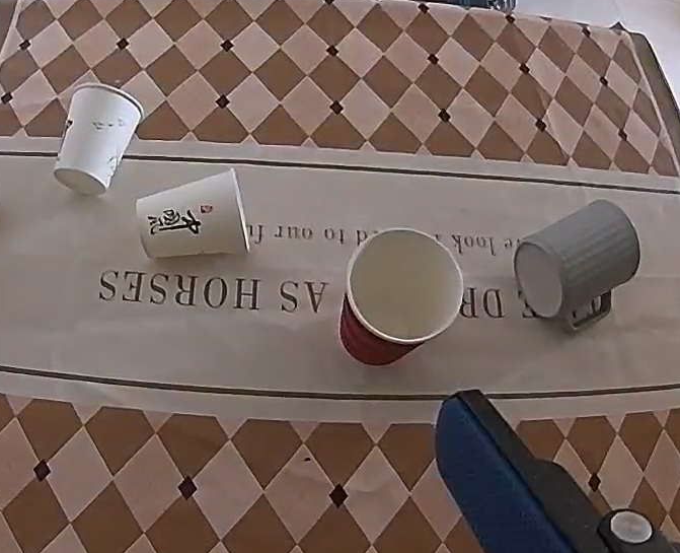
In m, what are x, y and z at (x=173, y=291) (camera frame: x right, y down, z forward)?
(-0.147, 0.014, 0.541)

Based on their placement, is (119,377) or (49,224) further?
(49,224)

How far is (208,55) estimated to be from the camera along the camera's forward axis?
2.152 ft

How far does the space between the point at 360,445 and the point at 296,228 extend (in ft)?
0.681

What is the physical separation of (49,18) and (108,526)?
0.582 metres

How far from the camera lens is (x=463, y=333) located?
1.855 ft

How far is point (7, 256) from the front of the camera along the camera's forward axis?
52.6cm

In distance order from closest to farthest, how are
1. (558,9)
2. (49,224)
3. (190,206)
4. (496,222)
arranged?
1. (190,206)
2. (49,224)
3. (496,222)
4. (558,9)

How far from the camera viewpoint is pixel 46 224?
54.7cm

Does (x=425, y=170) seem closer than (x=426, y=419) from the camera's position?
No

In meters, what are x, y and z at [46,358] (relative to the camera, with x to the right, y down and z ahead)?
(-0.250, 0.076, 0.496)

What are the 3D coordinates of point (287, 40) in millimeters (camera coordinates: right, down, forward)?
(-53, -268, 679)

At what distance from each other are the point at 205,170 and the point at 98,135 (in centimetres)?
11.2

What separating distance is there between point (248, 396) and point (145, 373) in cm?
9.0

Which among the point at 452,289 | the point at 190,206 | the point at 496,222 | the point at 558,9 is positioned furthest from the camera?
the point at 558,9

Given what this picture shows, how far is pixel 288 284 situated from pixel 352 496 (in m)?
0.195

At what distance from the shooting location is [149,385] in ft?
1.656

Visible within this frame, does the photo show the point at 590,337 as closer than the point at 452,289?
No

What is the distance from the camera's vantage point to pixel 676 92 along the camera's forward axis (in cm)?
183.5

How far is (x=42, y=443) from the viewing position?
466mm

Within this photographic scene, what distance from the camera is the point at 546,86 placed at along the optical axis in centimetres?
71.5

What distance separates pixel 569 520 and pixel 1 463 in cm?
49.7

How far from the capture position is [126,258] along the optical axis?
1.793 feet
